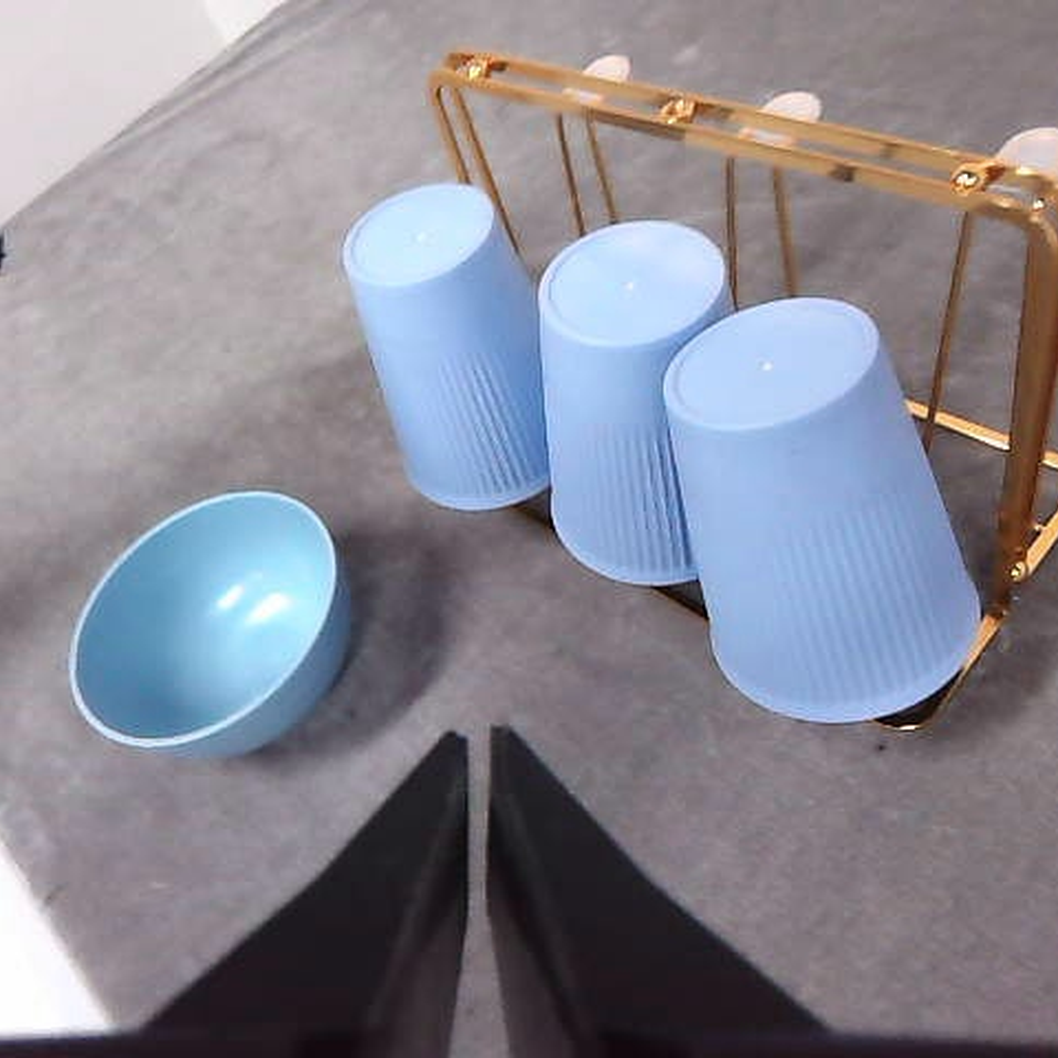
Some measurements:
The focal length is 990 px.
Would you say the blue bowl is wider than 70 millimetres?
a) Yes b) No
a
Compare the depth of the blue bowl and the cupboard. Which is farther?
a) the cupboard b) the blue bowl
b
